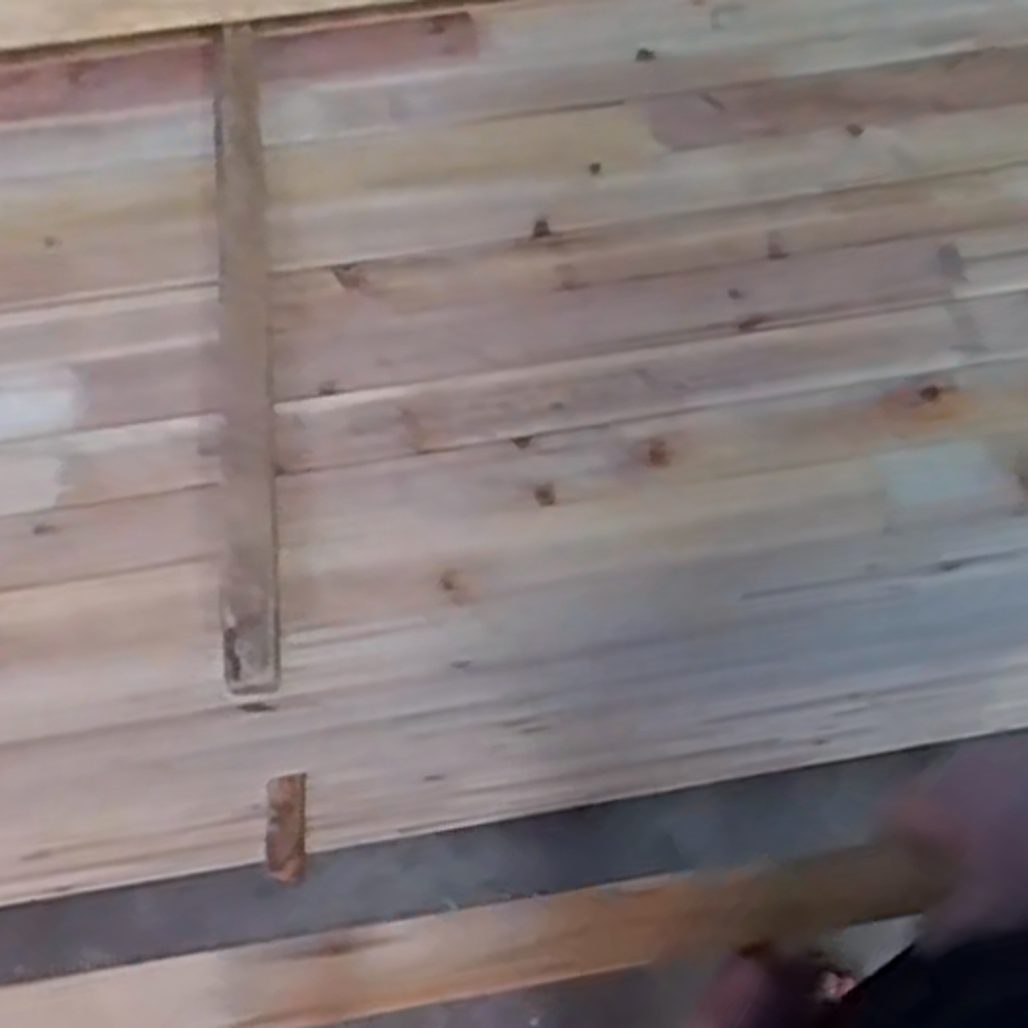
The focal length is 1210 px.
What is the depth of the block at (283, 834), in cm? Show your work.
Endpoints: (287, 773), (285, 882)
Physical size ≈ 7.9 cm
Size in pixels = sqrt((287 - 285)^2 + (882 - 773)^2) = 109 px
Depth = focal length * physical size / size in pixels = 1210 * 7.9 / 109 = 87.7 cm
